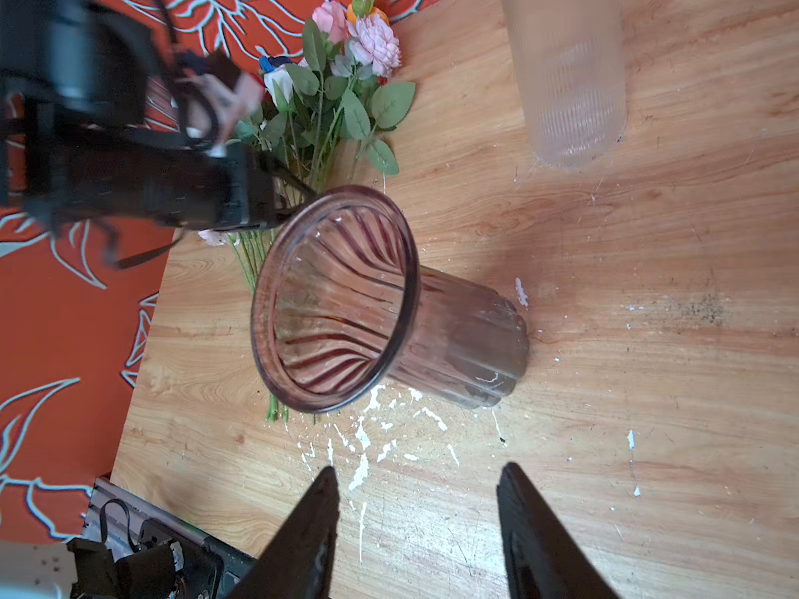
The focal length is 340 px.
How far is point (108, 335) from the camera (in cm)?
65.9
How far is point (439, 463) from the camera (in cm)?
32.2
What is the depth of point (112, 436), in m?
0.656
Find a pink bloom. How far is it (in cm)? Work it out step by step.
Location: (373, 46)
Edge pixels: (355, 58), (393, 34)
Span in the image = sqrt((393 - 355)^2 + (58 - 34)^2) = 45 px
Actual span ≈ 5.8 cm
Distance from the camera = focal length * actual span / span in the image = 340 * 5.8 / 45 = 43.8 cm
